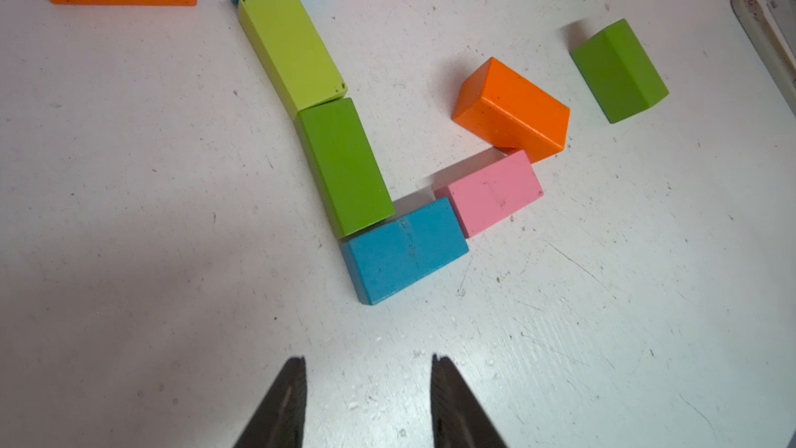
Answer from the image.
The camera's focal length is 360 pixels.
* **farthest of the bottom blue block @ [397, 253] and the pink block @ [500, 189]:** the pink block
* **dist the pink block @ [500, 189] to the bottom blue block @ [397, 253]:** 7 cm
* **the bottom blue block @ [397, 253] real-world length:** 6 cm
